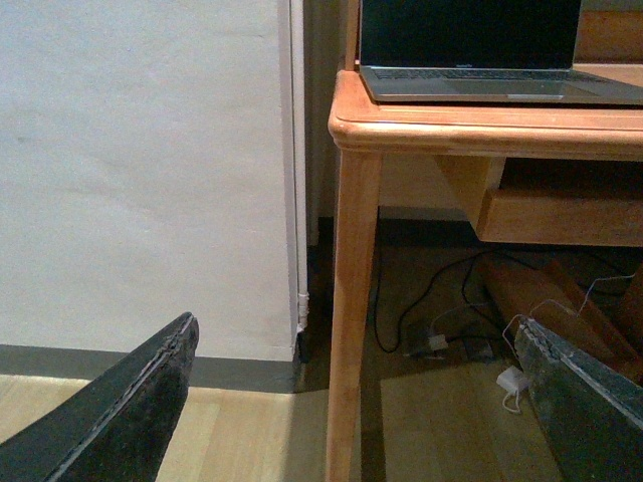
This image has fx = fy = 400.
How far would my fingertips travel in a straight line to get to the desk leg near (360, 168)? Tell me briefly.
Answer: 10.9 in.
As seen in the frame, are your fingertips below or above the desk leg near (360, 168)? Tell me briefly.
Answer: In the frame, the fingertips are below the desk leg near (360, 168).
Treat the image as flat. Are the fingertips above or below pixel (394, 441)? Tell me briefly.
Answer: The fingertips appear above pixel (394, 441) in the image.
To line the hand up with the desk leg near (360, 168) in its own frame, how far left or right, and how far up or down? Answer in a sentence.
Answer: The gripper should go 1.1 in to the right and 2.0 in down.
